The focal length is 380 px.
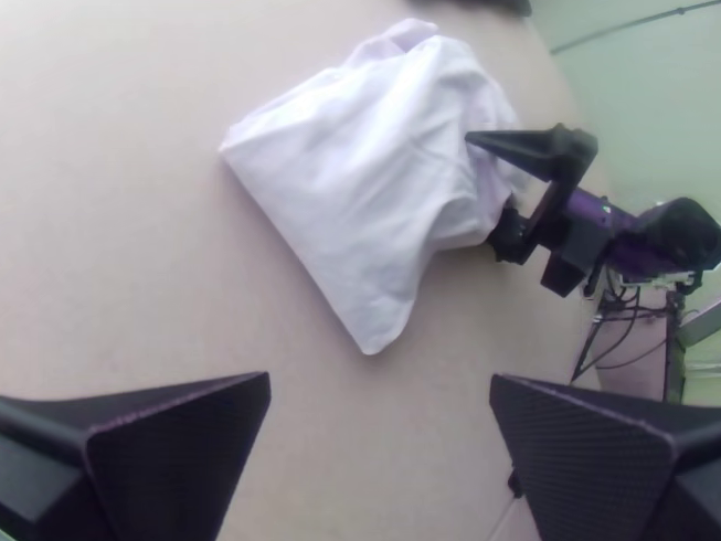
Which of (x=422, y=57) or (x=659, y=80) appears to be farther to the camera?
(x=659, y=80)

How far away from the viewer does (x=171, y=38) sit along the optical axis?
0.220 m

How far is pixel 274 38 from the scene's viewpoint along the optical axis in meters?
0.267

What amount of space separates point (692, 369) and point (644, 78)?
81.41 inches

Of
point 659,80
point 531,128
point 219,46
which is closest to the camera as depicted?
point 219,46

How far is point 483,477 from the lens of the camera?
366 millimetres

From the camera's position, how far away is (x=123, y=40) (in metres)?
0.198

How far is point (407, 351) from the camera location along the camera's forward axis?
0.318m

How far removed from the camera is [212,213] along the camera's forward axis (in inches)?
9.29

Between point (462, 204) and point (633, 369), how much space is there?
91.0 centimetres

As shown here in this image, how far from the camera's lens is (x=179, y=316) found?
219mm

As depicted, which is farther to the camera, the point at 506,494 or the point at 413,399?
the point at 506,494

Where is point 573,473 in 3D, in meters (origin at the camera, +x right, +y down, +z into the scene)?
(0.043, 0.041, 0.061)

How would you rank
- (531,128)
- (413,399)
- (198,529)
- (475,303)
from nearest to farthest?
(198,529), (413,399), (475,303), (531,128)

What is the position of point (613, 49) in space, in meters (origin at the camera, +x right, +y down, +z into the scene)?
(1.008, -0.921, 1.100)

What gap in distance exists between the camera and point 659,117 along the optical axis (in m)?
1.097

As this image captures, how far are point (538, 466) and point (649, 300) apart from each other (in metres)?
1.054

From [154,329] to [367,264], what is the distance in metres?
0.141

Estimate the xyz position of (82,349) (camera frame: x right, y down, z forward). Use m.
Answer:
(-0.168, 0.045, 0.180)

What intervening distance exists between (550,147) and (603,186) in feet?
1.642

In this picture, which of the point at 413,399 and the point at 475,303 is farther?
the point at 475,303

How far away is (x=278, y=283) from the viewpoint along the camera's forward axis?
259mm

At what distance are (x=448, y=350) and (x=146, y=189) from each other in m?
0.287
